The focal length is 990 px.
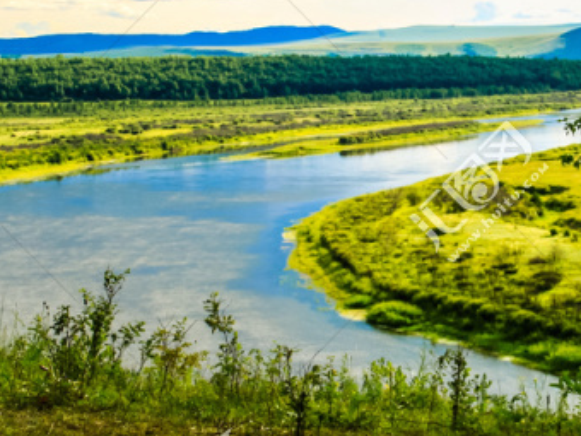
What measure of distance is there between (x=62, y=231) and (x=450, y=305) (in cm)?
2087

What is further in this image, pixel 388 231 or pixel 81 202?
pixel 81 202

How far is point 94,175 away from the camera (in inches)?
2588

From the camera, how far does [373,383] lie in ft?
36.3

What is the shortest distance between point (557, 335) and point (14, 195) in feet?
127

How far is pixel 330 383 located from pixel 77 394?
2.29 metres

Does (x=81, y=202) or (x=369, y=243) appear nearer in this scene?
(x=369, y=243)

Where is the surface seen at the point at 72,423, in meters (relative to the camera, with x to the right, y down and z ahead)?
(-1.74, 1.69, 8.72)

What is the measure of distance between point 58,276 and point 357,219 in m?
11.5

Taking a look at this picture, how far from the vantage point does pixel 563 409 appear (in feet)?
31.2

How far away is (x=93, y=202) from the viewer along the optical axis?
5325 centimetres

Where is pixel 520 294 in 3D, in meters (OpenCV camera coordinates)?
(6.62, 2.25, 28.15)

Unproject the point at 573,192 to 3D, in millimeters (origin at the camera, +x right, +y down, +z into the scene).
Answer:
(12642, -1127, 43255)

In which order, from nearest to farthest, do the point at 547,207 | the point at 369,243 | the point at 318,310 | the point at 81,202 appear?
1. the point at 318,310
2. the point at 369,243
3. the point at 547,207
4. the point at 81,202

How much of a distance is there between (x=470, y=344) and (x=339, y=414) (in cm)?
1768

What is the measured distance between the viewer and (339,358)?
21.9m

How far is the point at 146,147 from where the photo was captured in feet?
262

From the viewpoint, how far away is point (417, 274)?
1243 inches

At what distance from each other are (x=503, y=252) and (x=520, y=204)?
8.64m

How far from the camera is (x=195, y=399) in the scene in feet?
32.7

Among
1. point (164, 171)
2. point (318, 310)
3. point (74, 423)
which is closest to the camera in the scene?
point (74, 423)

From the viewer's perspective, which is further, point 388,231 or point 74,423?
point 388,231

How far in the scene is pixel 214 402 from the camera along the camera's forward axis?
981cm
